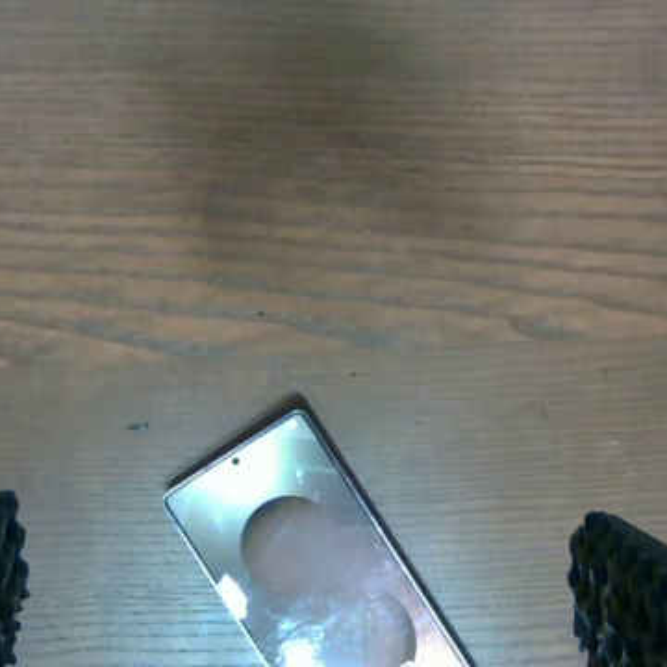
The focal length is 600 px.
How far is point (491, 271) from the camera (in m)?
0.297
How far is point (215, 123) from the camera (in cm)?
29.2
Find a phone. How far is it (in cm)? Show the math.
Location: (271, 512)
Opposite edges: (238, 622), (384, 531)
Size in pixels = √((384 − 238)² + (622 − 531)²) = 172 px
Actual size ≈ 7.9 cm
Distance = focal length × actual size ÷ size in pixels = 600 × 7.9 ÷ 172 = 27.6 cm
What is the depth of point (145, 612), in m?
0.276
